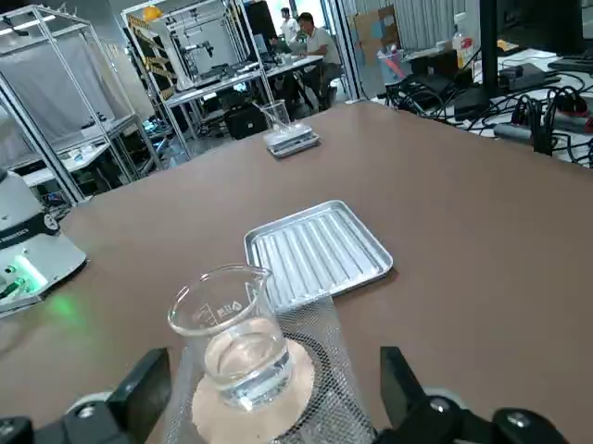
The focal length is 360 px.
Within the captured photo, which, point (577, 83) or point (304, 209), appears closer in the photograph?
point (304, 209)

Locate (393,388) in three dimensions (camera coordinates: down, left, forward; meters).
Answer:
(0.054, -0.031, 0.117)

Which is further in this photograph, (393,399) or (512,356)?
(512,356)

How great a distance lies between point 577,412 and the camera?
0.279 metres

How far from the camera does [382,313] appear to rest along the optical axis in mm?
427

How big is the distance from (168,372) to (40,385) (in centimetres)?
50.4

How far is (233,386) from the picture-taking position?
221 millimetres

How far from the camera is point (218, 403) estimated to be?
0.731ft

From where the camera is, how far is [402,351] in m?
0.372

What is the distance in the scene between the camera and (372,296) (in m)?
0.455

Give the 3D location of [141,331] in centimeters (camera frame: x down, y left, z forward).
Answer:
(16.3, 23.6, 53.8)

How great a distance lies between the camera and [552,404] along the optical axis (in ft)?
0.946

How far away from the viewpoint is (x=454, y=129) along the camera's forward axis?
868 millimetres

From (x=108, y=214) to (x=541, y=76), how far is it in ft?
4.329

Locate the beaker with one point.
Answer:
(243, 342)

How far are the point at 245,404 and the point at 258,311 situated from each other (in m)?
0.058

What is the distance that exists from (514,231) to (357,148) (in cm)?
53.3

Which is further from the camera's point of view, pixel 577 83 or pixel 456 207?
pixel 577 83
